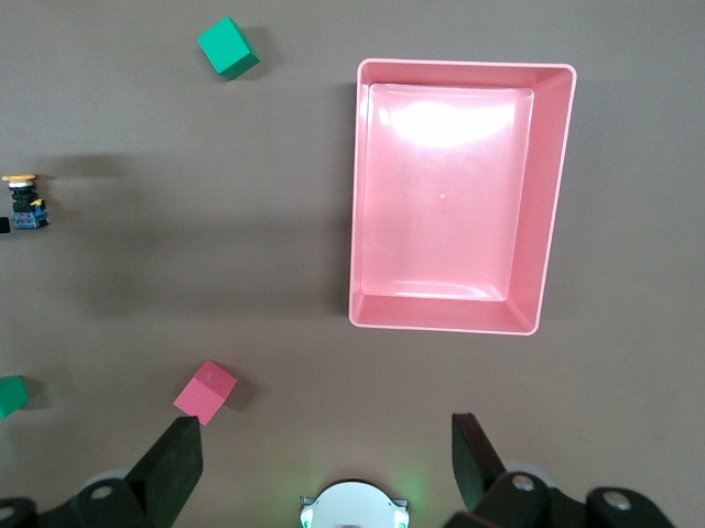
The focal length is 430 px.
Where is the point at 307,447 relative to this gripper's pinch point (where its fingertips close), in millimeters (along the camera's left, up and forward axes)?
(72, -256, 574)

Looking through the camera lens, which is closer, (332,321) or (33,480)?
(332,321)

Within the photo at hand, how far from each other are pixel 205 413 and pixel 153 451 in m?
0.58

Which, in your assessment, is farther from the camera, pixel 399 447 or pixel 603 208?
pixel 399 447

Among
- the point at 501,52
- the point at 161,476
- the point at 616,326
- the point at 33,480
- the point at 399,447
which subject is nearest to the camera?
the point at 161,476

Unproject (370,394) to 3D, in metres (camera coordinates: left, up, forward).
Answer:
(-0.025, -0.212, 0.701)

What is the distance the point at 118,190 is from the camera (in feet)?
2.09

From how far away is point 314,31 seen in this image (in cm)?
56.0

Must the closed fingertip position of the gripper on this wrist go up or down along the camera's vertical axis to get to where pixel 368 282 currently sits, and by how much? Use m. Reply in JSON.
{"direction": "up", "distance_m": 0.035}

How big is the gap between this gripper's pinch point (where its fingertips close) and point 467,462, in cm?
5.8

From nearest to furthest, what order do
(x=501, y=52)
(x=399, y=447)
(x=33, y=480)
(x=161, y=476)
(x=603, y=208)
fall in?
(x=161, y=476), (x=501, y=52), (x=603, y=208), (x=399, y=447), (x=33, y=480)

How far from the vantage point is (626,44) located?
54.0 centimetres

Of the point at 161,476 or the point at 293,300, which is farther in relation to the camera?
the point at 293,300

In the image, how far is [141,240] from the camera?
65.5 cm

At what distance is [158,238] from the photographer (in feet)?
2.14

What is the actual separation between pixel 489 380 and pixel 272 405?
0.36 metres

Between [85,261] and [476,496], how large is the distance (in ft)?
2.38

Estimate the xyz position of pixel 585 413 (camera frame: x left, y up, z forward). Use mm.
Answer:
(-373, -239, 685)

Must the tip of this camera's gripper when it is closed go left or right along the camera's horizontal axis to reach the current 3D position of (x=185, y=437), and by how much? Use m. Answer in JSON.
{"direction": "left", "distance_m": 0.044}

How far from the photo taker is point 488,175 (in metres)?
0.59

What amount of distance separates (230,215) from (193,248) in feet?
0.27

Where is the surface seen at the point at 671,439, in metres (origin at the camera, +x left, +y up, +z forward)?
(-0.515, -0.284, 0.688)

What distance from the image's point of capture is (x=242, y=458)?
754 mm

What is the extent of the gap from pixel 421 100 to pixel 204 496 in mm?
778

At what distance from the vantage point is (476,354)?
0.67 metres

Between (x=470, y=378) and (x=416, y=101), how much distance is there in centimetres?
43.0

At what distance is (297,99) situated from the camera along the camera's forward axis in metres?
0.58
